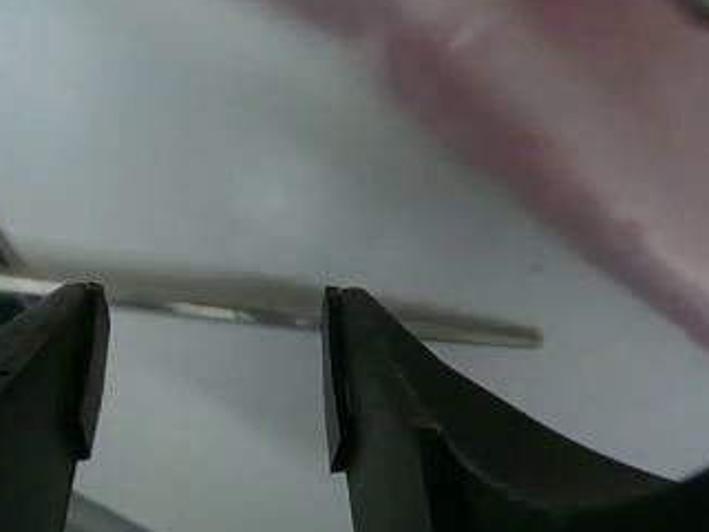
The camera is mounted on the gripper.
Say which is more distant from the camera: the surface at 431,402 or the surface at 363,281. The surface at 363,281 is the more distant one.
how far apart the surface at 425,29 and the surface at 484,268 Approximately 6.5 centimetres.
Looking at this photo, what's the depth of the surface at 484,268? Around 21.8 centimetres.
